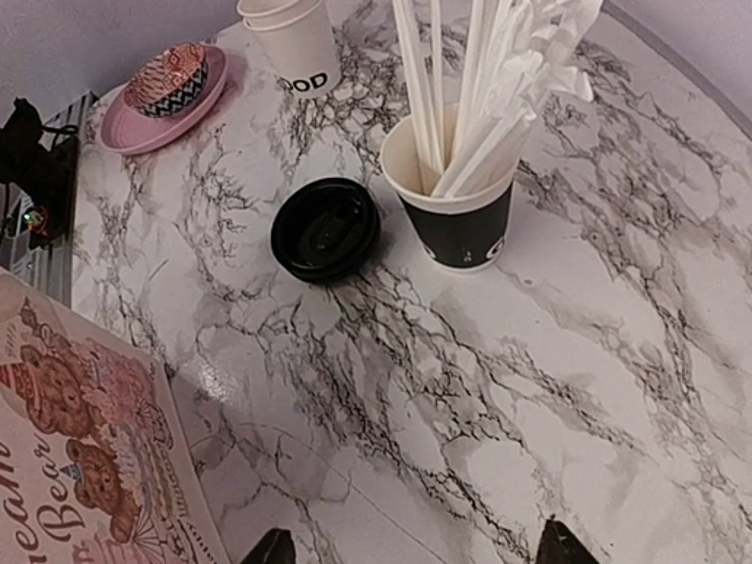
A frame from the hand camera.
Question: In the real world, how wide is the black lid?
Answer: Around 89 mm, I'd say.

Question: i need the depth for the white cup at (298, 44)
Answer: Its depth is about 452 mm.

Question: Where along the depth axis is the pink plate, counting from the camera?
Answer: Its depth is about 565 mm.

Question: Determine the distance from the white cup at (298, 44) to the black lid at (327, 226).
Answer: ~203 mm

